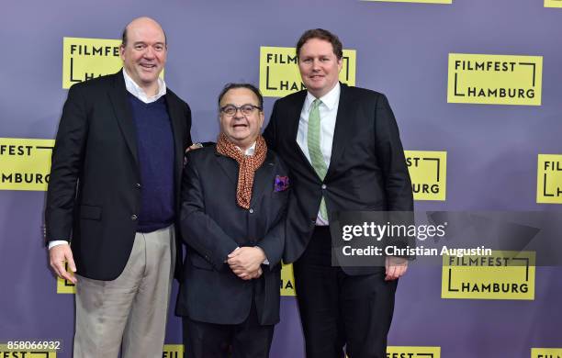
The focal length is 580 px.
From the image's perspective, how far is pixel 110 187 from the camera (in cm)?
206

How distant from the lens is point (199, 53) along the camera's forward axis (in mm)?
2787

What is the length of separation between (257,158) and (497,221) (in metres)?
1.47

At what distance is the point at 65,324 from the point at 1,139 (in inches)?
37.4

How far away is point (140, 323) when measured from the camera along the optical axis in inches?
87.4

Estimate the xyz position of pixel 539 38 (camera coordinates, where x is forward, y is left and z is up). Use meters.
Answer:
(2.90, -1.30, 0.71)

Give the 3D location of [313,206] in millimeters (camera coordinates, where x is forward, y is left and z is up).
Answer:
(2117, -120, -103)

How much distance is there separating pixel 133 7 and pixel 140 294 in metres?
1.39

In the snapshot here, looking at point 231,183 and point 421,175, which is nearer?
point 231,183

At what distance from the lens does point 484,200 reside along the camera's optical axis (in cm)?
291

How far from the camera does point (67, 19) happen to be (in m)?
2.73

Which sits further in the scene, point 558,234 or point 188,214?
point 558,234

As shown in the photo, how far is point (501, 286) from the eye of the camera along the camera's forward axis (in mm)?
2951

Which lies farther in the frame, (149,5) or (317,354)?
(149,5)

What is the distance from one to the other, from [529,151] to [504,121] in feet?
0.65

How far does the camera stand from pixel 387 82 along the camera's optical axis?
2.86 m

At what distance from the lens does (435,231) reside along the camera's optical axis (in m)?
2.99

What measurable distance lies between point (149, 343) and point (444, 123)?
5.71ft

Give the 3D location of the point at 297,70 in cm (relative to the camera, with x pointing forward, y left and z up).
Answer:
(285, -8, 54)

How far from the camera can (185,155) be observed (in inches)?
86.0

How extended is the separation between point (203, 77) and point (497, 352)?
2.04 metres
